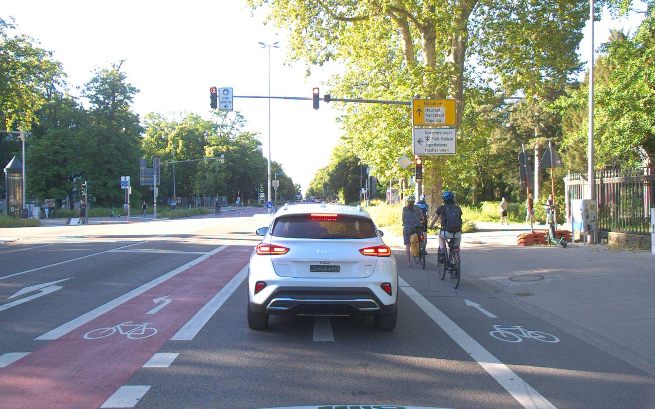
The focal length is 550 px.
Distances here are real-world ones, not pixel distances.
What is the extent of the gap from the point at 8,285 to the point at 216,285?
12.1 feet

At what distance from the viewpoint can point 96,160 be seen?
61116 mm

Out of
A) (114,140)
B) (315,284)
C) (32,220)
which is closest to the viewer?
(315,284)

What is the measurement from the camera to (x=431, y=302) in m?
8.75

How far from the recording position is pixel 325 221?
254 inches

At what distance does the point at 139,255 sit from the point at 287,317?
10363mm

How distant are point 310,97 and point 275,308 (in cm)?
1728

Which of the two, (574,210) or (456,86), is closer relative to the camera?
(574,210)

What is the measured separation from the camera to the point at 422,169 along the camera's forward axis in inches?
1029

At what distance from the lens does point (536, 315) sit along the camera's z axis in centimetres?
778

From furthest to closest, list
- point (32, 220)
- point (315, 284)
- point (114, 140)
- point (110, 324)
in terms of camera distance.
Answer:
point (114, 140), point (32, 220), point (110, 324), point (315, 284)

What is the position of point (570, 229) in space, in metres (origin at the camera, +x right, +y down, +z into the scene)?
(8.00, 0.91, 18.57)

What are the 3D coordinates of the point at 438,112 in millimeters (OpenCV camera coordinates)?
(4307, -3444, 22380)

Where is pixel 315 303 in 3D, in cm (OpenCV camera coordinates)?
(-19, 107, 604)

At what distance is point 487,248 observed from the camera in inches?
657

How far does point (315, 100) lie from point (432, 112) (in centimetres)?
477

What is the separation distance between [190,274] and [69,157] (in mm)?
53483

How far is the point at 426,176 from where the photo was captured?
24987mm

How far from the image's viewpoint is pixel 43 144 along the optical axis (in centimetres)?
5782

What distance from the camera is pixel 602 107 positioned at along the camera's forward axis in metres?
17.0

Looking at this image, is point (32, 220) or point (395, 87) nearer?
point (395, 87)

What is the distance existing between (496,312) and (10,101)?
802 inches

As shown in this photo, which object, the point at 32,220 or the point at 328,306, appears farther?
the point at 32,220
